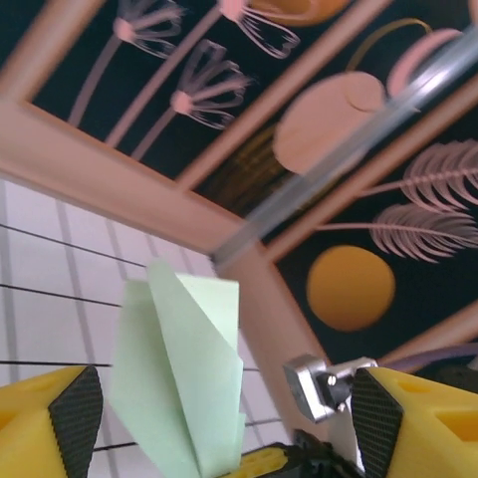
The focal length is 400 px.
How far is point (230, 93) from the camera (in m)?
0.678
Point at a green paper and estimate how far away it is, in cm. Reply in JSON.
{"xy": [206, 365], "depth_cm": 26.0}
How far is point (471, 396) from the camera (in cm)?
7.3
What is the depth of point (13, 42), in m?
0.493
